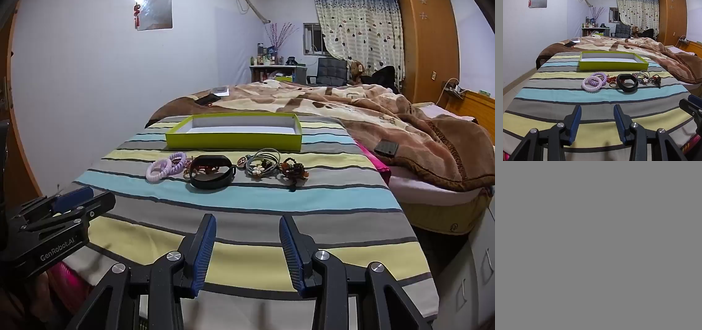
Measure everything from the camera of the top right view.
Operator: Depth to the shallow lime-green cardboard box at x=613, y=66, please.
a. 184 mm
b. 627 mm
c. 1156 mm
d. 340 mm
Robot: d
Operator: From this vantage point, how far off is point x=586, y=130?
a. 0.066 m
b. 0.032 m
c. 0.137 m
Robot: c
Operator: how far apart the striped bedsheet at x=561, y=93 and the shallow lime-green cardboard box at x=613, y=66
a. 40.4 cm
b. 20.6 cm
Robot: b
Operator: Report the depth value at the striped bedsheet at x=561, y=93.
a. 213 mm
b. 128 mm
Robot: a
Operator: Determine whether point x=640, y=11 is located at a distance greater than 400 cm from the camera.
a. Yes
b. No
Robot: b
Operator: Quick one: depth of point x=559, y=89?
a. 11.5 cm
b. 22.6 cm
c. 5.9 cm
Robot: b
